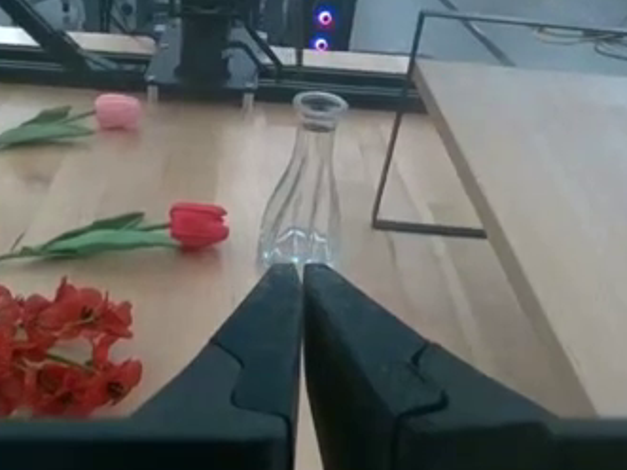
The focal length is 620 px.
Q: Looking at this photo, what's the depth of point 89,72, in cm? Just the number.
A: 65.7
Q: What's the camera depth reading for point 144,110, in cm? Just the number.
A: 63.9
Q: Calculate the distance from point 561,343 to point 256,408. Report lengths in cm. Just the number.
A: 18.1
Q: quick q: point 31,63 under 30 cm from the cam? (Y/N)
A: N
Q: Need depth of point 273,169 from the camera. Report lengths in cm. Just the number.
A: 57.8
Q: Which is farther from the spot the photo was taken from, point 256,408 or point 561,343?
A: point 561,343
